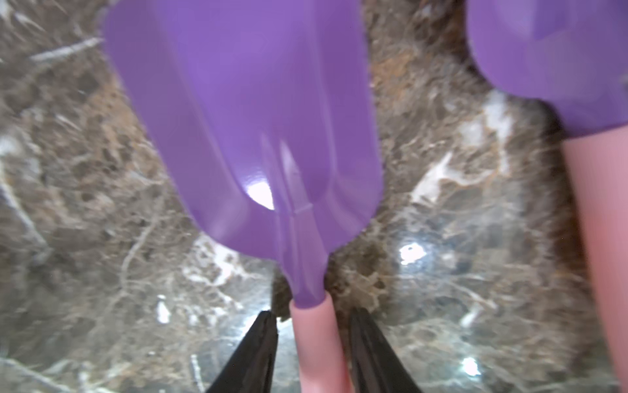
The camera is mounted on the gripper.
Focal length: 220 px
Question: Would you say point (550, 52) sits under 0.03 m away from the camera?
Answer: Nope.

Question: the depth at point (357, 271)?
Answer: 0.093 m.

